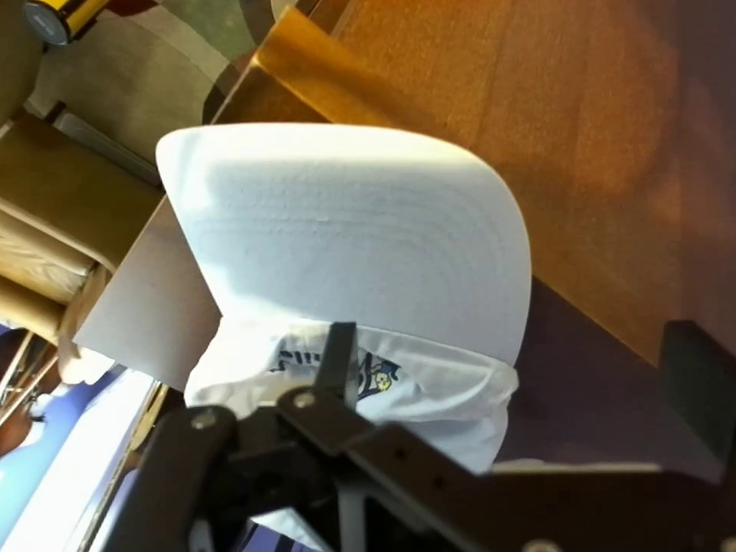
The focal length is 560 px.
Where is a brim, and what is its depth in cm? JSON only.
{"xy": [353, 225], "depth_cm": 18.5}
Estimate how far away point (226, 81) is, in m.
2.022
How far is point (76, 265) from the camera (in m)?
2.435
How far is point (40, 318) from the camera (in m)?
2.995
